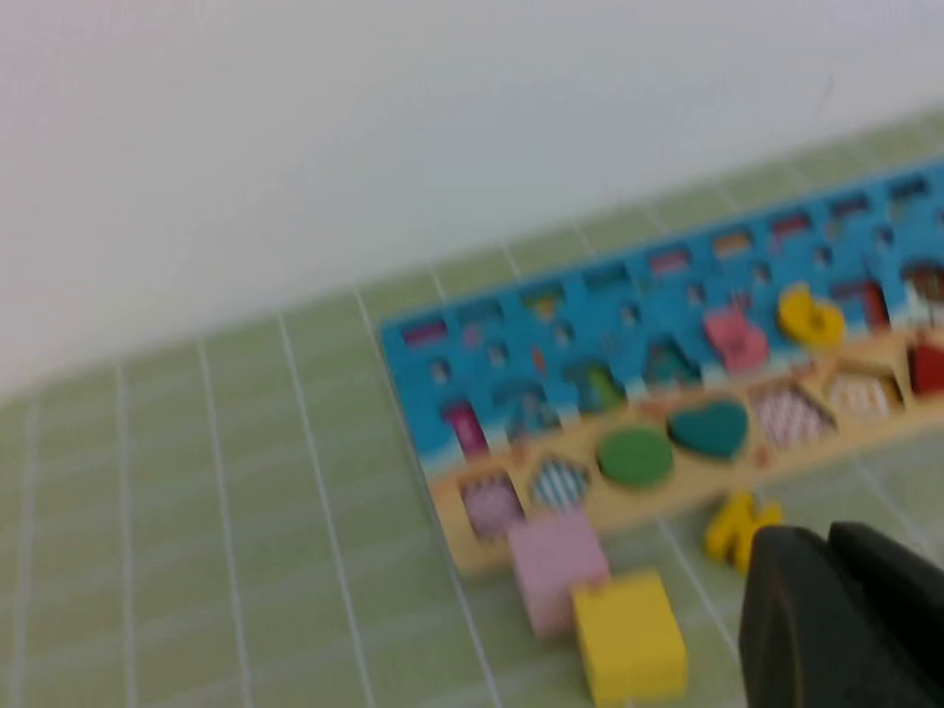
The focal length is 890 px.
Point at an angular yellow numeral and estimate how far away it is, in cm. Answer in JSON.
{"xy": [733, 522], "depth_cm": 38.3}
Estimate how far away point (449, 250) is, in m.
0.580
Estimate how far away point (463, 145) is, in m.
0.532
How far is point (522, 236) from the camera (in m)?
0.579
